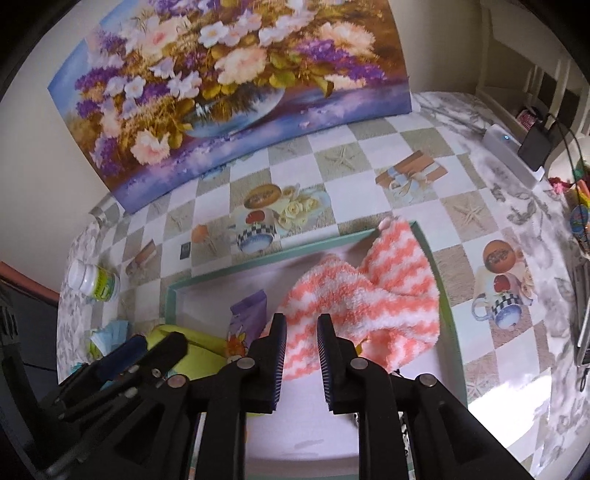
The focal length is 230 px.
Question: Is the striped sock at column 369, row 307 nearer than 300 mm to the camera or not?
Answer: Yes.

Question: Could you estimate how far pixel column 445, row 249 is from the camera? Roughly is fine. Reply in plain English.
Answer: Somewhere near 208 mm.

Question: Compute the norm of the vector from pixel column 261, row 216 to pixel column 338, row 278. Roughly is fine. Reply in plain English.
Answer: Straight line: 161 mm.

